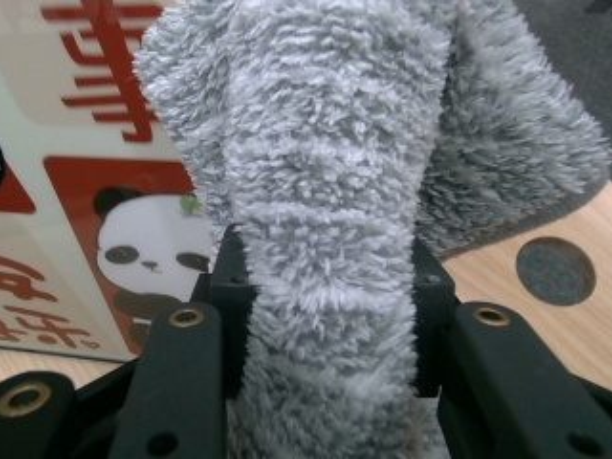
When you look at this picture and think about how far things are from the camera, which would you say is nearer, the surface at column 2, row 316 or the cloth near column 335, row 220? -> The cloth near column 335, row 220, it seems.
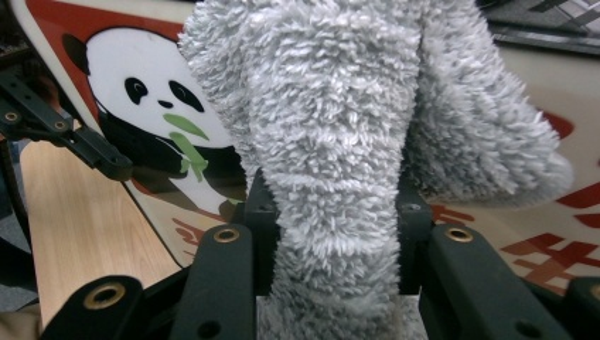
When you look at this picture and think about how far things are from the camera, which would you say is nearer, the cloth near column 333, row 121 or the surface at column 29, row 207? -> The cloth near column 333, row 121, it seems.
